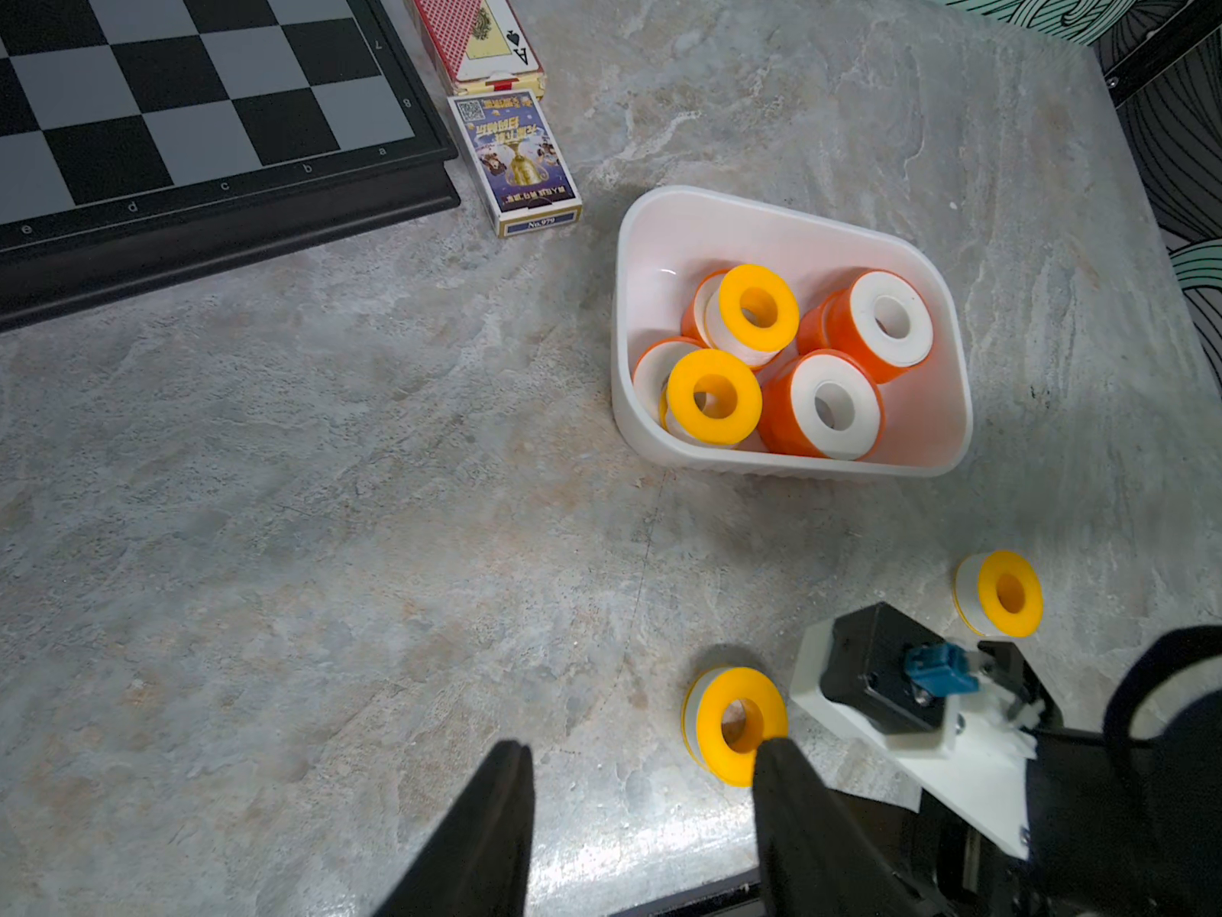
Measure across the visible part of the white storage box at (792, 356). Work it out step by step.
Actual size ≈ 17.4 cm
Edge pixels: (783, 475), (805, 214)
Apparent size = √((805 − 783)² + (475 − 214)²) = 262 px
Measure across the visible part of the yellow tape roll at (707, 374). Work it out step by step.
Actual size ≈ 6.2 cm
Edge pixels: (665, 391), (761, 403)
Apparent size = √((761 − 665)² + (403 − 391)²) = 97 px
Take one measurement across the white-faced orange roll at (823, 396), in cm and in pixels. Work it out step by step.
Actual size ≈ 7.1 cm
Edge pixels: (816, 457), (829, 350)
Apparent size = √((829 − 816)² + (457 − 350)²) = 108 px
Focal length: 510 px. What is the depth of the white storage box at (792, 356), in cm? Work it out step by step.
Distance from the camera = focal length × actual size ÷ apparent size = 510 × 17.4 ÷ 262 = 33.9 cm
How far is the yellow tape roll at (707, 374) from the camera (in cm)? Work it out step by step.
Distance from the camera = focal length × actual size ÷ apparent size = 510 × 6.2 ÷ 97 = 32.6 cm
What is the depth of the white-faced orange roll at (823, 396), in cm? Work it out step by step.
Distance from the camera = focal length × actual size ÷ apparent size = 510 × 7.1 ÷ 108 = 33.5 cm
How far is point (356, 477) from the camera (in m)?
0.286
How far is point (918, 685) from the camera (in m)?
0.176
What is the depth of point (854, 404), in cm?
33.6
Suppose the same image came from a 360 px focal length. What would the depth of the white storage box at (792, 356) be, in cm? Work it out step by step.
Distance from the camera = focal length × actual size ÷ apparent size = 360 × 17.4 ÷ 262 = 23.9 cm
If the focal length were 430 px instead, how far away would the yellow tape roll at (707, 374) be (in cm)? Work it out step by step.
Distance from the camera = focal length × actual size ÷ apparent size = 430 × 6.2 ÷ 97 = 27.5 cm
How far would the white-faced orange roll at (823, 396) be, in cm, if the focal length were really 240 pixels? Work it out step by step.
Distance from the camera = focal length × actual size ÷ apparent size = 240 × 7.1 ÷ 108 = 15.8 cm
